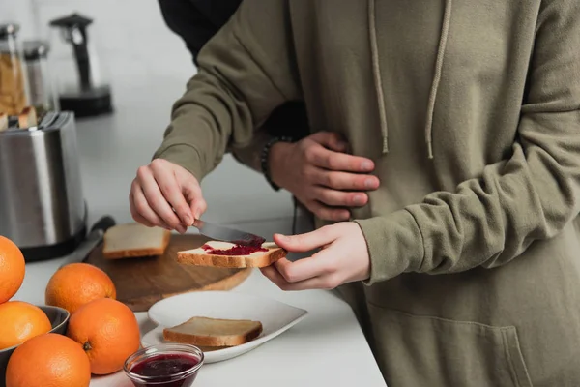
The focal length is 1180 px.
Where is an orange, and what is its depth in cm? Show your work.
Position in the image: (105, 334)
Opposite edges: (91, 302), (121, 368)
Size in the image = √((121 − 91)² + (368 − 302)²) = 72 px
True size ≈ 7.6 cm
Distance = focal length × true size ÷ size in the image = 1180 × 7.6 ÷ 72 = 124.6 cm
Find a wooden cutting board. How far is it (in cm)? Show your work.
Position in the image: (164, 275)
Opposite edges: (85, 261), (249, 273)
Size in the image = √((249 − 85)² + (273 − 261)²) = 164 px
True size ≈ 20.7 cm
Distance = focal length × true size ÷ size in the image = 1180 × 20.7 ÷ 164 = 148.9 cm
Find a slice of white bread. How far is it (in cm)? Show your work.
Position in the image: (231, 259)
Opposite edges: (177, 256), (285, 255)
Size in the image = √((285 − 177)² + (256 − 255)²) = 108 px
True size ≈ 11.6 cm
Distance = focal length × true size ÷ size in the image = 1180 × 11.6 ÷ 108 = 126.7 cm
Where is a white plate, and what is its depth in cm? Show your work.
Position in the image: (222, 309)
Opposite edges: (149, 316), (307, 312)
Size in the image = √((307 − 149)² + (316 − 312)²) = 158 px
True size ≈ 18.6 cm
Distance = focal length × true size ÷ size in the image = 1180 × 18.6 ÷ 158 = 138.9 cm
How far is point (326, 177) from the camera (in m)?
1.48
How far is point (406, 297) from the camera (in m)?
1.44
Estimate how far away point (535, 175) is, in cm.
134.5
